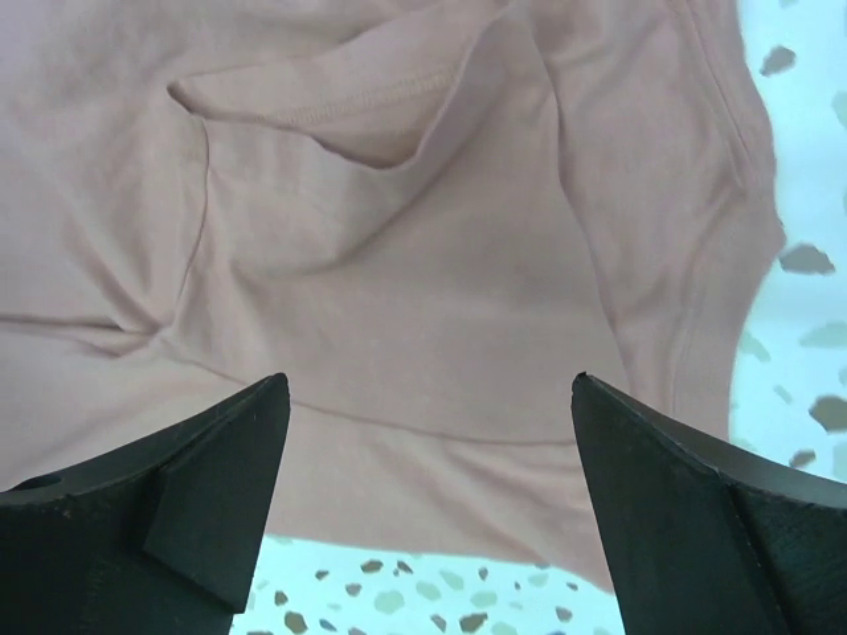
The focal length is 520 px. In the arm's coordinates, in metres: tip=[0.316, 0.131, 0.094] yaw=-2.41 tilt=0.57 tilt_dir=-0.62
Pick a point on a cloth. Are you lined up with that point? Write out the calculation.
Cloth: at (430, 211)
Going straight down, the gripper lands at: (457, 305)
Offset right in the picture ≈ -0.011 m
Offset up in the picture ≈ 0.041 m
Picture right, in the arm's axes = (cos(yaw), sin(yaw)) = (cos(-2.41), sin(-2.41)) = (-0.744, -0.668)
Picture up, in the arm's axes = (-sin(yaw), cos(yaw)) = (0.668, -0.744)
Move = offset right × picture right + offset up × picture up = -0.011 × (-0.744, -0.668) + 0.041 × (0.668, -0.744) = (0.036, -0.023) m
Goal = tip + move = (0.316, 0.131) + (0.036, -0.023) = (0.352, 0.108) m
Length of the move = √(0.036² + (-0.023)²) = 0.043 m
Lined up (within 0.02 m)? 0.043 ≥ 0.02, so no
